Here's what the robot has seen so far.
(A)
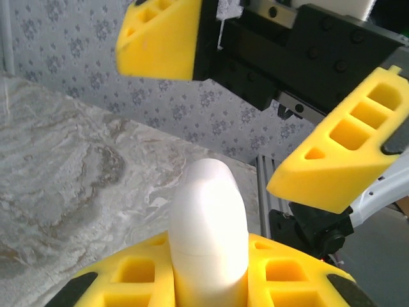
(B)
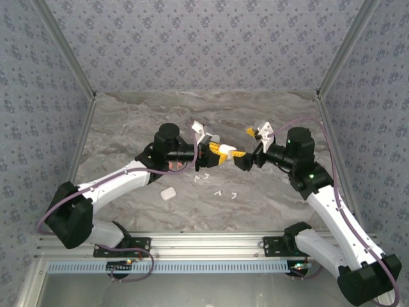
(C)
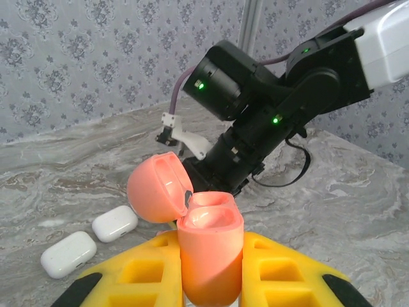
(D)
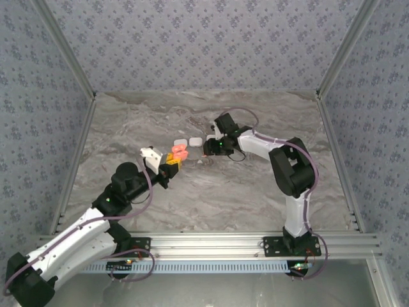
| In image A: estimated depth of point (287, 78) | 12 cm. |
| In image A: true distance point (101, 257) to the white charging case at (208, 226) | 34 cm. |
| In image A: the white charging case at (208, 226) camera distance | 6 cm. |
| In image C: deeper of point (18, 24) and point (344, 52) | Point (18, 24). |
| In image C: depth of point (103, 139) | 54 cm. |
